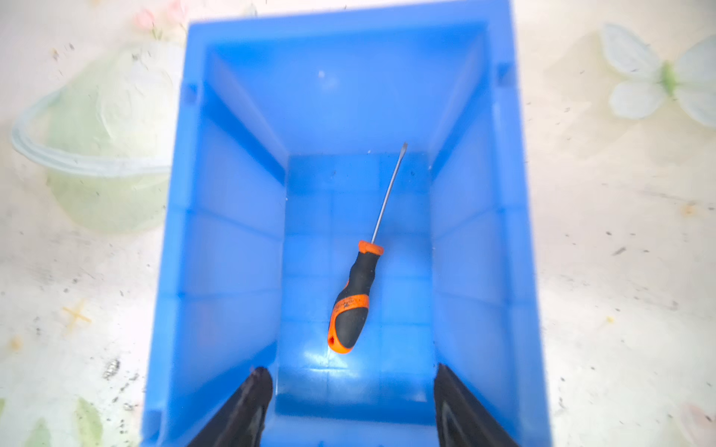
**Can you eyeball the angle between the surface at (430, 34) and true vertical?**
approx. 8 deg

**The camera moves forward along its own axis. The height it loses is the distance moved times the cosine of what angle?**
approx. 11 deg

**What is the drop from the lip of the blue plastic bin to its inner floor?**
approx. 10.8 cm

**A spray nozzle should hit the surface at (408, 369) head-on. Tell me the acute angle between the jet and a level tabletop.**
approx. 88 deg

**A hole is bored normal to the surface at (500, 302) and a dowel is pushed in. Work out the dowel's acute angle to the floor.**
approx. 6 deg

